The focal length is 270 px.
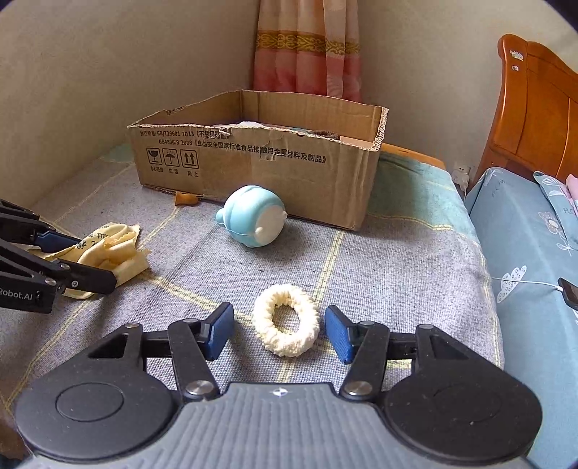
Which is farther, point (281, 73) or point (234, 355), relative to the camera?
point (281, 73)

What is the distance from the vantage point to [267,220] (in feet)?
0.63

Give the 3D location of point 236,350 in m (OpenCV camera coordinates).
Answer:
(-0.027, 0.062, 0.152)

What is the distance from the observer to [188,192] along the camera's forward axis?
0.886 ft

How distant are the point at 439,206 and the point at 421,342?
0.863 feet

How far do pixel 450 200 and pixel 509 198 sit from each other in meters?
0.61

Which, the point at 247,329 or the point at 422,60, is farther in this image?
the point at 422,60

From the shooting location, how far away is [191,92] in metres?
0.57

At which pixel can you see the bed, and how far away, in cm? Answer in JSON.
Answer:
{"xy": [397, 271], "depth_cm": 20.3}

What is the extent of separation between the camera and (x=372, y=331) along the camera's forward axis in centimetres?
8.9

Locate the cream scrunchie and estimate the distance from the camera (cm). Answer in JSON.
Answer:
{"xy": [286, 319], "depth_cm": 16.9}

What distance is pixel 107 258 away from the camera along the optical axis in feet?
0.57

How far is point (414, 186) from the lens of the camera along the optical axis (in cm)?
31.2

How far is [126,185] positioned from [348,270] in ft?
0.93

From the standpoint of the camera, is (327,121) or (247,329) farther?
(327,121)

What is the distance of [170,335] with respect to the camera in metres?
0.09

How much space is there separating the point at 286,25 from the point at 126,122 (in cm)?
59.9

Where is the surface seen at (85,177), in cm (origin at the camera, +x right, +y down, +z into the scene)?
(-30.1, -10.8, 32.4)

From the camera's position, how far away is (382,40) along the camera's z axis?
33.12 inches
